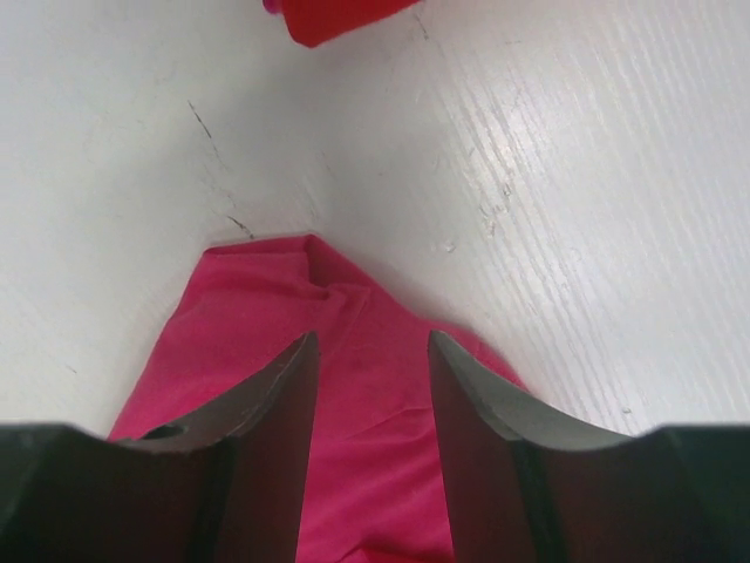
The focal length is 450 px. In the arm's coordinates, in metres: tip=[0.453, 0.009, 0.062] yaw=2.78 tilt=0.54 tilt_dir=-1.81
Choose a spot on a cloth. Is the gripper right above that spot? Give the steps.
Cloth: at (373, 509)
Going straight down, the gripper lands at: (381, 296)
Error right in the image ≈ -0.004 m
Error up in the image ≈ -0.119 m
Image right, in the arm's axes = (cos(yaw), sin(yaw)) = (cos(2.78), sin(2.78)) = (-0.935, 0.354)
Image up, in the arm's axes = (-sin(yaw), cos(yaw)) = (-0.354, -0.935)
Move = error right * image right + error up * image up = -0.004 * (-0.935, 0.354) + (-0.119) * (-0.354, -0.935) = (0.046, 0.110) m
New position = tip + move = (0.453, 0.009) + (0.046, 0.110) = (0.499, 0.119) m
Distance to move = sqrt(0.046^2 + 0.110^2) = 0.119 m
Lined up (within 0.02 m)? 0.119 >= 0.02, so no
